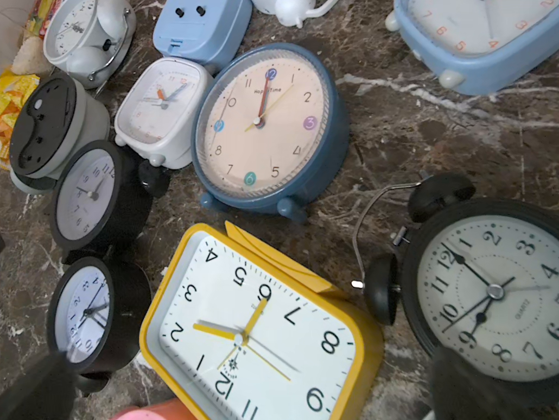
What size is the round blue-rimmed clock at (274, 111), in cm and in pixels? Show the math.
Physical size ≈ 12.2 cm
Opposite edges: (258, 212), (285, 43)
Apparent size = sqrt((285 - 258)^2 + (212 - 43)^2) = 171 px
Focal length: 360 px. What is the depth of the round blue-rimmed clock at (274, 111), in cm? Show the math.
Distance = focal length * physical size / apparent size = 360 * 12.2 / 171 = 25.7 cm
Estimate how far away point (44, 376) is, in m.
0.085
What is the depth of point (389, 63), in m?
0.274
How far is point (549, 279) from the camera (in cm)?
15.7
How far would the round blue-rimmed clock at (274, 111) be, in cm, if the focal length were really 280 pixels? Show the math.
Distance = focal length * physical size / apparent size = 280 * 12.2 / 171 = 20.0 cm
